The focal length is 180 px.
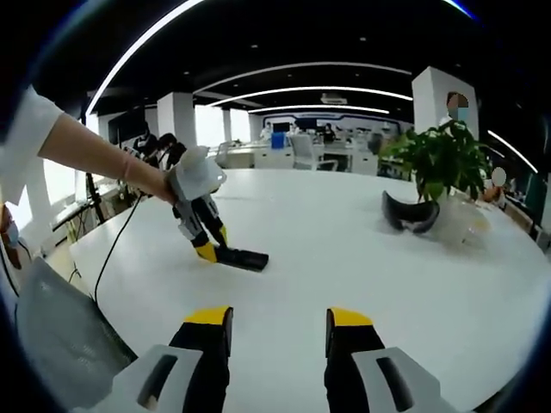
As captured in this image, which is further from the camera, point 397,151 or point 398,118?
point 398,118

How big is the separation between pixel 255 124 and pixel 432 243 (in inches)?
221.73

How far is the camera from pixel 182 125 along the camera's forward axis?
10.527ft

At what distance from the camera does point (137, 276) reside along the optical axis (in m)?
0.278

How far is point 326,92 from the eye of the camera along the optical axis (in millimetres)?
4221

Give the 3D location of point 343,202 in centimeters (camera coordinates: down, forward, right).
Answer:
(-6.2, 58.2, 22.4)

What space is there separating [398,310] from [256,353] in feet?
0.675

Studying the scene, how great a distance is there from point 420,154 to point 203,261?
592 mm

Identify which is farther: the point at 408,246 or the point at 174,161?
the point at 174,161

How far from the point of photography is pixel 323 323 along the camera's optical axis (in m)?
0.206

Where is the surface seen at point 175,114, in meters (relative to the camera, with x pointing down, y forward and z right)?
(-2.287, 2.932, -2.177)

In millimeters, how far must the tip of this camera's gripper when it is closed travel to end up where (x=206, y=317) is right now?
65

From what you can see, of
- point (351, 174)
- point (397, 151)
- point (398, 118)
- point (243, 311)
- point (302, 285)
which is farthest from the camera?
point (398, 118)

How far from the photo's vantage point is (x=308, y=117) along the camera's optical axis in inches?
185.61

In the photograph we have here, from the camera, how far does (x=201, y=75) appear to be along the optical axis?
2.517m

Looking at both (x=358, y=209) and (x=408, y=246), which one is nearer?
(x=408, y=246)

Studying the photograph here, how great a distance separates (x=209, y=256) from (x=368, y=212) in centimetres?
45.7

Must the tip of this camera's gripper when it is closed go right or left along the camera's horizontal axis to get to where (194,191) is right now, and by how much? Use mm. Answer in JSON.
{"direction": "left", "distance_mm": 136}

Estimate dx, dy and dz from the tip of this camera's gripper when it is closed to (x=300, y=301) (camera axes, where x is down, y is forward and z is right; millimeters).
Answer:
(61, 116, 22)

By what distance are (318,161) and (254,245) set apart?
189.9cm

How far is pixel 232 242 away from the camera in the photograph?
1.294 feet

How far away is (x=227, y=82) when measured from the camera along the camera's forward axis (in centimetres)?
314.4

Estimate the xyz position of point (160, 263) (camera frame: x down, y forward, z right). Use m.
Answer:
(0.091, 0.321, -0.248)

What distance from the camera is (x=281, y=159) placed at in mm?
2662

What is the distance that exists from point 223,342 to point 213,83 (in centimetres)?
446.1

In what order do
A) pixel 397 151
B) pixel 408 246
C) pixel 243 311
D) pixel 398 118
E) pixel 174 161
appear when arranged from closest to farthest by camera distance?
pixel 243 311 < pixel 408 246 < pixel 397 151 < pixel 174 161 < pixel 398 118

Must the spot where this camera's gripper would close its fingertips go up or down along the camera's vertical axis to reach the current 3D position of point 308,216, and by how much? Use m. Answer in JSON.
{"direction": "up", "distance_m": 0.068}
